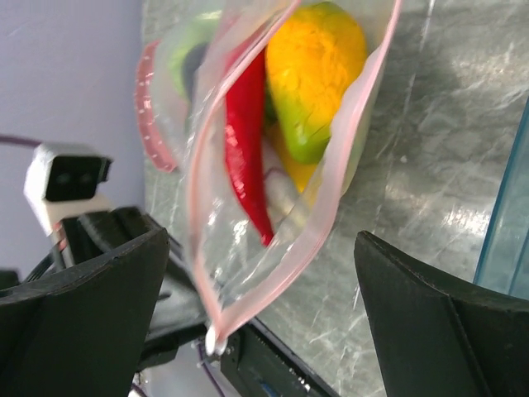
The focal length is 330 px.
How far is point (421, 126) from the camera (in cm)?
23.2
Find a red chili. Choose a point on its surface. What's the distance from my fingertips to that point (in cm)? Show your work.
Where the fingertips would meet: pixel (259, 237), depth ≈ 14.9 cm
Red chili: pixel (245, 97), depth ≈ 19.4 cm
Forward = object depth - fingertip depth = 19.4 - 14.9 = 4.5 cm
Right of the fingertips ≈ -1.0 cm
Down from the fingertips ≈ -7.8 cm
Distance = √(forward² + right² + down²) = √(4.5² + (-1.0)² + (-7.8)²) = 9.1 cm
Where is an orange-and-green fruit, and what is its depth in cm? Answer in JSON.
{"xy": [316, 53], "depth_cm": 18.0}
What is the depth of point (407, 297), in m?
0.090
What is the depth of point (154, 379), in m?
0.822
